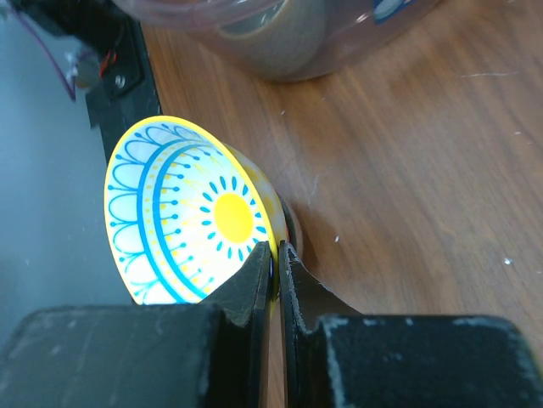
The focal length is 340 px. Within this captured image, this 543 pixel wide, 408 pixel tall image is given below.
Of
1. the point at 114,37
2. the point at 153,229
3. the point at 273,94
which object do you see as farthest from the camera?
the point at 114,37

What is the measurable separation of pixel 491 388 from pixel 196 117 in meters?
0.432

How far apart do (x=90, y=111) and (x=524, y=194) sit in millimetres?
563

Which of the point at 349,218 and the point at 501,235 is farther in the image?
the point at 349,218

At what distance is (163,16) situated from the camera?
0.231 metres

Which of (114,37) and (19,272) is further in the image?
(19,272)

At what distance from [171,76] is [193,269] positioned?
340mm

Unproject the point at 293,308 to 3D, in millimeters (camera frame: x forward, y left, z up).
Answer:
(77, -4, -23)

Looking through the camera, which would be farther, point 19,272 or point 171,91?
point 19,272

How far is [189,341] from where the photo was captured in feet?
0.105

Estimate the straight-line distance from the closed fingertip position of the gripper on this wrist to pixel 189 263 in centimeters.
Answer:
7.9

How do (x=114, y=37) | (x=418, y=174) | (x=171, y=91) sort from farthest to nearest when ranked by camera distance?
(x=114, y=37) > (x=171, y=91) > (x=418, y=174)

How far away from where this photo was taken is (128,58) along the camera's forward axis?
1.568 feet

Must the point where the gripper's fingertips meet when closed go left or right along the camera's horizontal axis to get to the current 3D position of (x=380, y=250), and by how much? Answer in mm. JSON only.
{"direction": "right", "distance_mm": 95}

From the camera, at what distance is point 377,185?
0.315 m

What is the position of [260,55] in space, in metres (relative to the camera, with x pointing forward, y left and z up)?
(0.301, 0.017, 0.139)

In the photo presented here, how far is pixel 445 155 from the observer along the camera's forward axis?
293mm

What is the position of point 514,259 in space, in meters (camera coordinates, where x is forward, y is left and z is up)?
(0.262, -0.188, -0.040)

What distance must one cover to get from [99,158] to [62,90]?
173mm

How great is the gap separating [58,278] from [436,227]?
0.517 meters

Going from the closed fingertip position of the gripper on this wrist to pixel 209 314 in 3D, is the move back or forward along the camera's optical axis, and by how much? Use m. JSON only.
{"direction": "back", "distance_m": 0.113}

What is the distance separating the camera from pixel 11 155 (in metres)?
0.589

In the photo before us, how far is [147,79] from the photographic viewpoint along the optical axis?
0.466 m

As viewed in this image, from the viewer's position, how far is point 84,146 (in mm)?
506

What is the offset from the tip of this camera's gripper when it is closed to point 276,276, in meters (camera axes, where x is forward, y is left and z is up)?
(-0.018, -0.001, -0.008)

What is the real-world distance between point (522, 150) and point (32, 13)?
0.544 meters

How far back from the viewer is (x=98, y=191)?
1.566 ft
